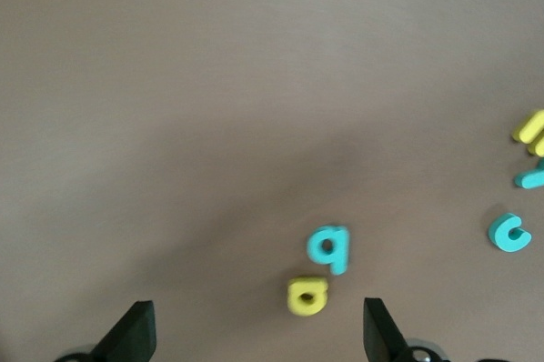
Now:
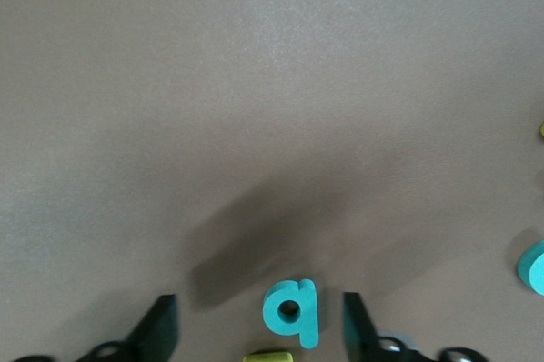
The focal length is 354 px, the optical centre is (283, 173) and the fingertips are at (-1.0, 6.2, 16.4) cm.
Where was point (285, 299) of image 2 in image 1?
[324, 238]
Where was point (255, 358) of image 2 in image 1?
[298, 279]
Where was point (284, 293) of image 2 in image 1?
[323, 234]
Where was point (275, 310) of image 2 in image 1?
[315, 245]
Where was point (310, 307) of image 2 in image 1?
[341, 245]
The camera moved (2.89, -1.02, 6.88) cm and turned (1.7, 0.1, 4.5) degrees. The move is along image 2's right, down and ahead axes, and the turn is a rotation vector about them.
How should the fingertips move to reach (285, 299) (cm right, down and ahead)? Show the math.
Same point in image 1: (324, 238)
Lens distortion: small
Corrected for the turn = (324, 238) rotated by (-1.7, -0.1, -4.5) degrees = (329, 245)
Parallax in y = 245 - 299 = -54 px
Pixels from centre = 245 - 173 = 72 px
Depth = (focal length · move down - pixels from centre · move ahead) / parallax = (354 · (-1.02) - 72 · 6.88) / (-54) = (-361.08 - 495.36) / (-54) = -856.44 / (-54) = 15.9 cm
Right of the camera = (x - centre x) · depth / focal length = (285 - 283) · 15.9 / 354 = 0.1 cm
Down from the camera = (y - centre y) · depth / focal length = (299 - 173) · 15.9 / 354 = 5.7 cm
Offset = (right, down, depth) - fingertips = (0.1, 5.7, 15.9) - (-1.0, 6.2, 16.4) = (1.1, -0.5, -0.5) cm
If I closed now, would that point be between the fingertips? yes
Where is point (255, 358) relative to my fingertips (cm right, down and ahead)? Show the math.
Same point in image 1: (298, 279)
Lens distortion: small
Corrected for the turn = (298, 279) rotated by (-1.7, -0.1, -4.5) degrees = (306, 289)
Parallax in y = 289 - 358 = -69 px
Pixels from centre = 289 - 173 = 116 px
Depth = (focal length · move down - pixels from centre · move ahead) / parallax = (354 · (-1.02) - 116 · 6.88) / (-69) = (-361.08 - 798.08) / (-69) = -1159.16 / (-69) = 16.8 cm
Right of the camera = (x - centre x) · depth / focal length = (255 - 283) · 16.8 / 354 = -1.3 cm
Down from the camera = (y - centre y) · depth / focal length = (358 - 173) · 16.8 / 354 = 8.8 cm
Offset = (right, down, depth) - fingertips = (-1.3, 8.8, 16.8) - (-1.0, 6.2, 16.4) = (-0.3, 2.6, 0.4) cm
If I closed now, would that point be between the fingertips? no
